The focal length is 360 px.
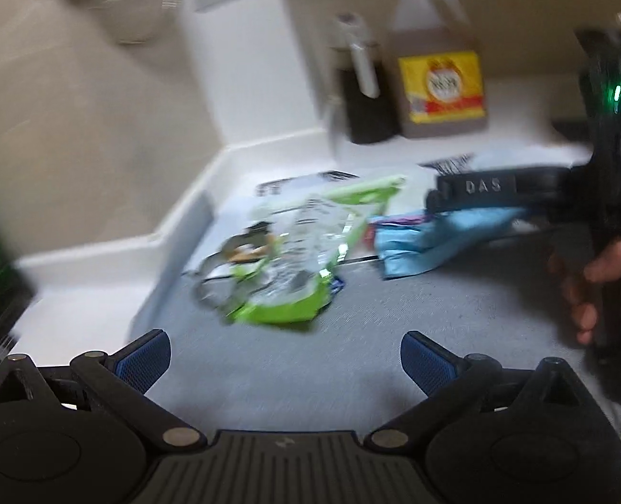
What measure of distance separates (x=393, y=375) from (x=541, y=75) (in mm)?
608

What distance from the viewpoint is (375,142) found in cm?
53.0

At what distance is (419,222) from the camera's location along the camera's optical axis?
0.274m

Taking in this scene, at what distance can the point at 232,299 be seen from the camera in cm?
30.3

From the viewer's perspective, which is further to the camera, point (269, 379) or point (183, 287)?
point (183, 287)

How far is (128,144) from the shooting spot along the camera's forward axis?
0.315 m

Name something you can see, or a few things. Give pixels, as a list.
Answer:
- metal ring (222, 263)
- grey mat (394, 334)

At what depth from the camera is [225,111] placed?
478 mm

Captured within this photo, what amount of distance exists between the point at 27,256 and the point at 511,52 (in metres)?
0.848

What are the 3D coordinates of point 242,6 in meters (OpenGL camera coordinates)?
(-0.083, 0.320, -0.380)

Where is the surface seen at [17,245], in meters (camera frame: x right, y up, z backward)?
(-0.430, 0.009, -0.397)

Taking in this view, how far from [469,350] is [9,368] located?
235 millimetres

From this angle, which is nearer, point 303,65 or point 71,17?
point 71,17

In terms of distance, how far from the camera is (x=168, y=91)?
0.379 m

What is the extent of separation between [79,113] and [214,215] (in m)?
0.208

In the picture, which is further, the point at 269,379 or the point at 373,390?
the point at 269,379

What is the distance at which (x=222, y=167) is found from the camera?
47.5 cm

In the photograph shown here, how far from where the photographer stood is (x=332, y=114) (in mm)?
535
